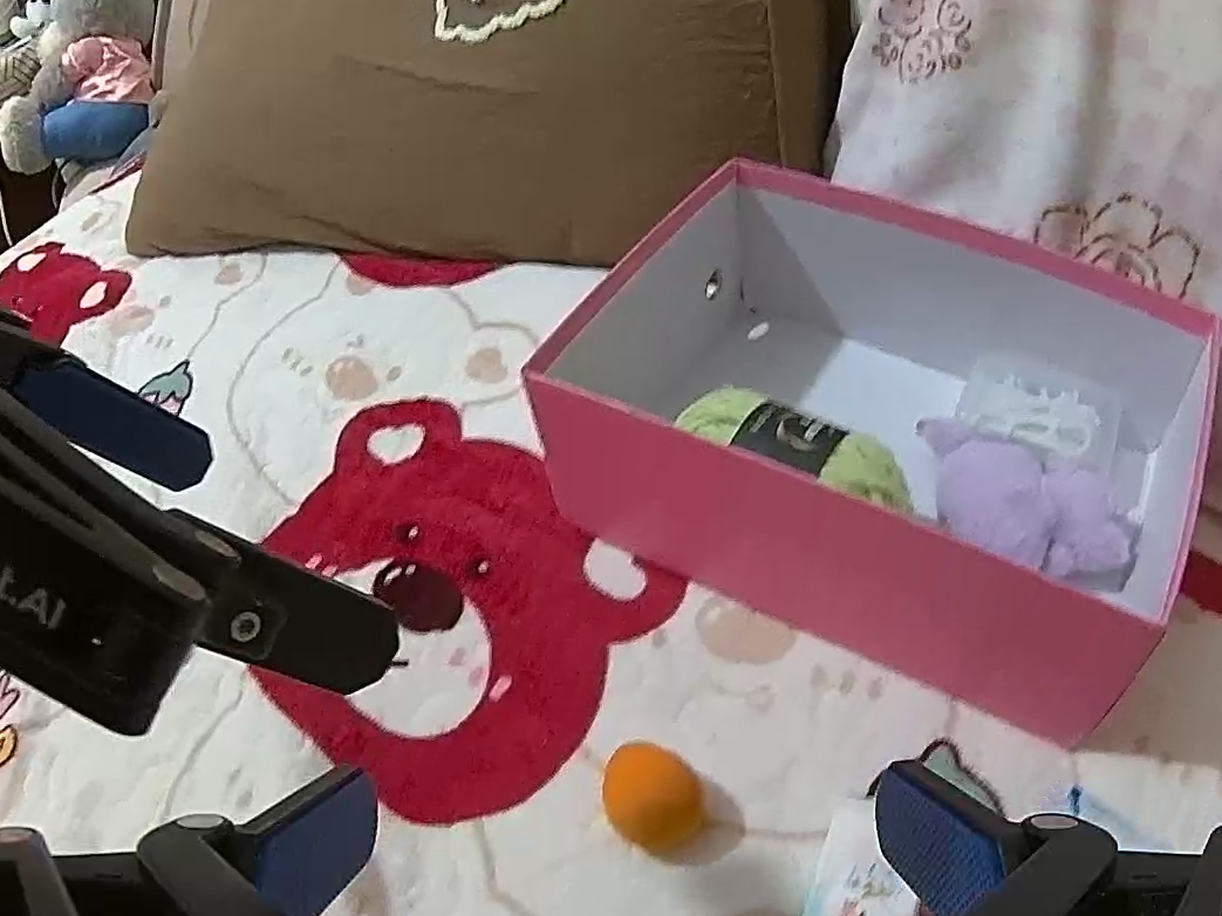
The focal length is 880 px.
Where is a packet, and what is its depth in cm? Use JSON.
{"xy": [853, 910], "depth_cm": 32.1}
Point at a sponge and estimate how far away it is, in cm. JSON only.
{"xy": [654, 793], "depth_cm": 34.1}
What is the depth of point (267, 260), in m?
0.659
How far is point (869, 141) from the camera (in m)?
0.462
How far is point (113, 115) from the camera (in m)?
0.959
